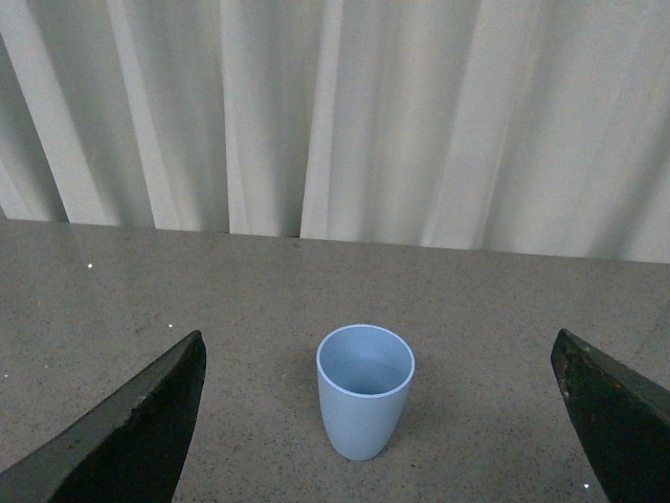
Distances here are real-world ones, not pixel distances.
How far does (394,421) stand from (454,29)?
0.471 m

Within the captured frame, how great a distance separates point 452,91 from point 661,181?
33.5 centimetres

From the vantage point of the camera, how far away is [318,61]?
54.6cm

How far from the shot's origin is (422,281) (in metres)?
0.609

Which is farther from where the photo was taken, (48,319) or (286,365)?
(48,319)

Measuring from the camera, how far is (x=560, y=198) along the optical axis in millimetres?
620

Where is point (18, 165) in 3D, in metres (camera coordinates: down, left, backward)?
(-0.152, 0.520, -0.680)

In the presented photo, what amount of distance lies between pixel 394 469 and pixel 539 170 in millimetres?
466

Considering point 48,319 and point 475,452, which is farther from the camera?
point 48,319

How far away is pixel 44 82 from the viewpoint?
23.04 inches

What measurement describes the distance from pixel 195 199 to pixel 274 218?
5.45 inches

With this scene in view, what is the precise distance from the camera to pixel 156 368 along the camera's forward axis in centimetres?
8.2

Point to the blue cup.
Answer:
(365, 391)

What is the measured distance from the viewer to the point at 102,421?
2.69 inches

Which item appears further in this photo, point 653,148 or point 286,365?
point 653,148

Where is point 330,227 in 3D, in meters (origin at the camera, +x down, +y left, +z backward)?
(-0.049, 0.007, -0.692)

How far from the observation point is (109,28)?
556 millimetres

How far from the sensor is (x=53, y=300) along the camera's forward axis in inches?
21.75
